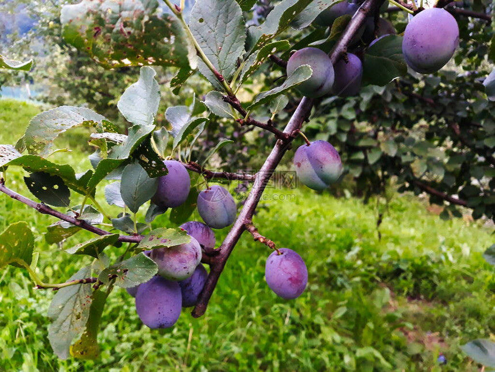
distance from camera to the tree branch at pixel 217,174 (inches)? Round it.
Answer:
17 in
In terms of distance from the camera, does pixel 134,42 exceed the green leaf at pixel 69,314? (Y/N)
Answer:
N
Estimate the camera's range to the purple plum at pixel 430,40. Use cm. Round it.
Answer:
35 cm
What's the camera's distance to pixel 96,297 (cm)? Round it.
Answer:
36 cm
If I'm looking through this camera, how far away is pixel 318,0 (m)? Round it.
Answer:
0.35 m
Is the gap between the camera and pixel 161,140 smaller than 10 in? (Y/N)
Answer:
N
